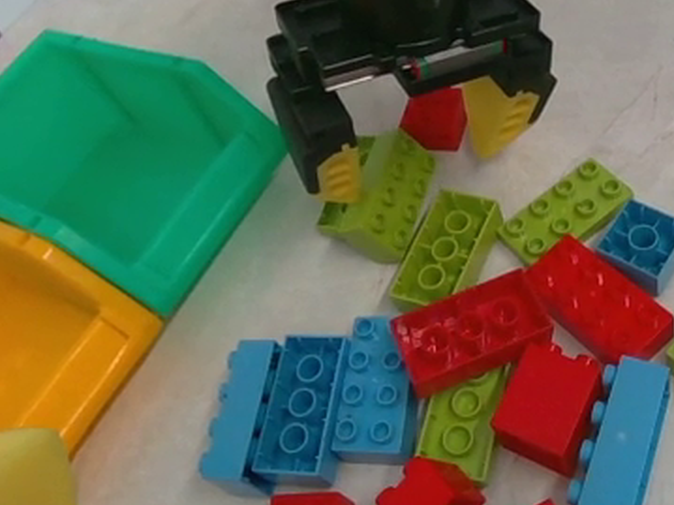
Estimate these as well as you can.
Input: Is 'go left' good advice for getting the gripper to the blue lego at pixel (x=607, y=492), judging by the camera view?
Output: No.
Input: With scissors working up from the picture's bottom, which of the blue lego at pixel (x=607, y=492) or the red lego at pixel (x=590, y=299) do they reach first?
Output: The blue lego.
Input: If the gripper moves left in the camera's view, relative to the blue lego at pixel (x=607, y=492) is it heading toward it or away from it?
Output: Away from it.
